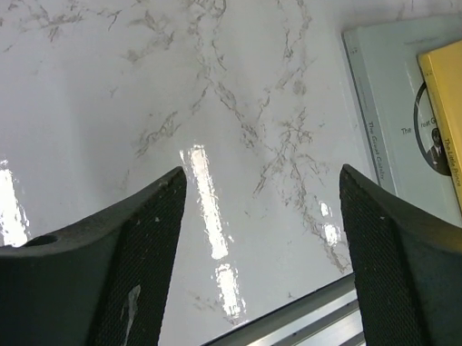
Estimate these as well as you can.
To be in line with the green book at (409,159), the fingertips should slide 14 centimeters right.
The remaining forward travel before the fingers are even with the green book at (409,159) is 11 centimeters.
